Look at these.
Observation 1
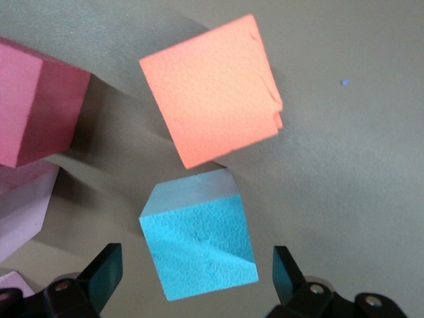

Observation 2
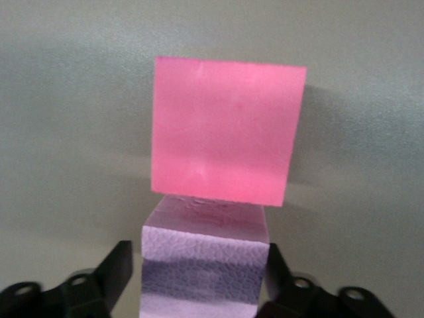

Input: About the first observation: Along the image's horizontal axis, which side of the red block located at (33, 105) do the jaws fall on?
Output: right
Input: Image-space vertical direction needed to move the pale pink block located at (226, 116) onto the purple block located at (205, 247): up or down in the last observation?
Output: down
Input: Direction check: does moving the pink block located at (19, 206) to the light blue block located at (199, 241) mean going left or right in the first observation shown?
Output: right
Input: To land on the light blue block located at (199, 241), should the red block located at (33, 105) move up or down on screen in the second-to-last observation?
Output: down
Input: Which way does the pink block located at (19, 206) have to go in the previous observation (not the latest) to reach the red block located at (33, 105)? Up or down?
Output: up
